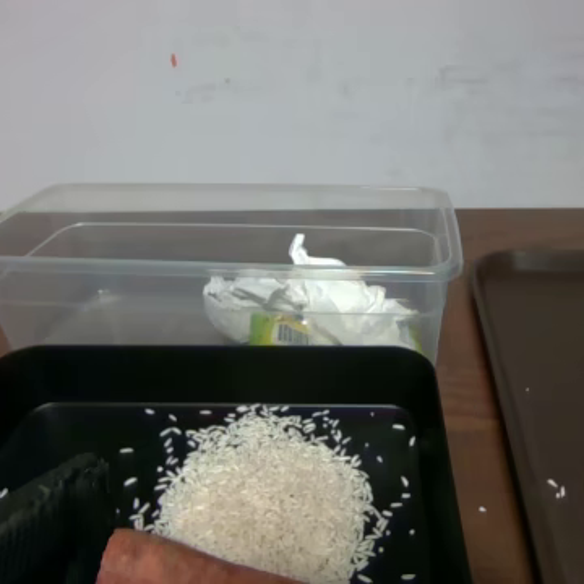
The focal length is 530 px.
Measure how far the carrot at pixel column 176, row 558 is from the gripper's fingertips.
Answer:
The separation between the fingertips and the carrot at pixel column 176, row 558 measures 170 millimetres.
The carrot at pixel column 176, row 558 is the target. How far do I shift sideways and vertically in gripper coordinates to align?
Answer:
The in-plane displacement from the gripper axis to the carrot at pixel column 176, row 558 amounts to 73 millimetres to the left and 130 millimetres down.
